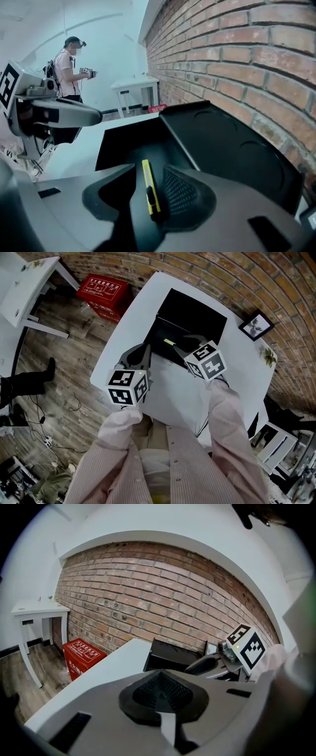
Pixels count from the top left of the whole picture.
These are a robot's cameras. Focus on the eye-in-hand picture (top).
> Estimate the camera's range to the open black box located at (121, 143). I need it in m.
Approx. 0.194 m.
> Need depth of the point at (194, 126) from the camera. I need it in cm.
Approx. 14.5 cm.
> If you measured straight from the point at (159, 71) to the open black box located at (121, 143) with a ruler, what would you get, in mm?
Approx. 1004 mm.
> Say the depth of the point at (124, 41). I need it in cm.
Approx. 122.2 cm.
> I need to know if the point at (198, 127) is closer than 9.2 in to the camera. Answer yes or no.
Yes.
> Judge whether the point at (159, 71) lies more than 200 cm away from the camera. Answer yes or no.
No.
